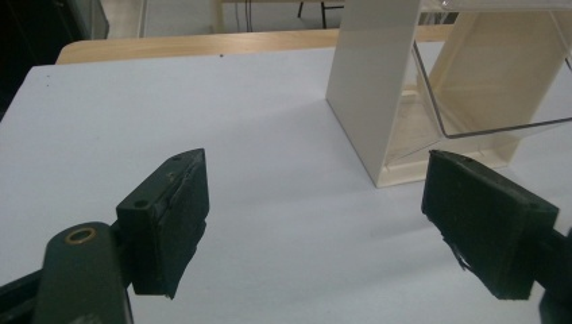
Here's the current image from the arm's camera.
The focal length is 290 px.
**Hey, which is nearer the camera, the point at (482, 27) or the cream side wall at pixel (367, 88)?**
The cream side wall at pixel (367, 88)

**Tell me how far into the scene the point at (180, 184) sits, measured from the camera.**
7.8 cm

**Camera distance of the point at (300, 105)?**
30.4 cm

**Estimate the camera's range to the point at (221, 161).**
24.3 cm

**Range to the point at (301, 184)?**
23.3 cm

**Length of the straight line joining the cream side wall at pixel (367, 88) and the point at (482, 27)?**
13.9 cm

